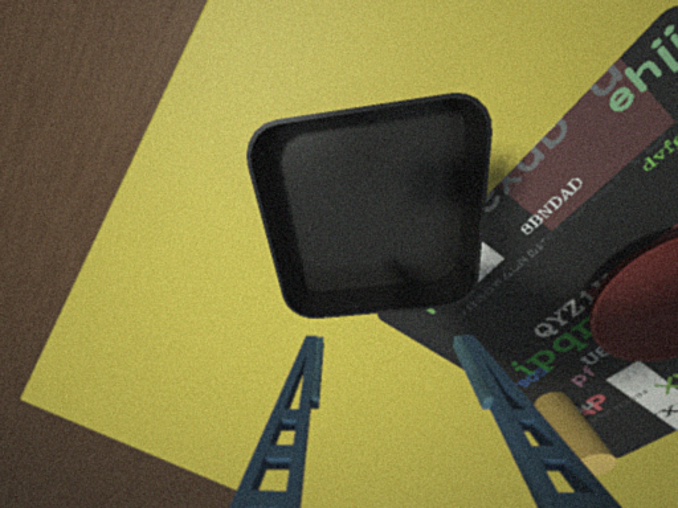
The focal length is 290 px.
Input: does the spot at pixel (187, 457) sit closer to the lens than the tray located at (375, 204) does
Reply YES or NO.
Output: NO
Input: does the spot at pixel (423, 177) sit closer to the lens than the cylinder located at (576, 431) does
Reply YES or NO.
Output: YES
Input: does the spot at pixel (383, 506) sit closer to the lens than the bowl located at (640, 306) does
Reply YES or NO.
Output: NO
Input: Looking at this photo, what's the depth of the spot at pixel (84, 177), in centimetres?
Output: 115.2 cm
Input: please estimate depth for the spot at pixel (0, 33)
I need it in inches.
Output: 37.2 in
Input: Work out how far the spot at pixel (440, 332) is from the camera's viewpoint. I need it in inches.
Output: 10.7 in
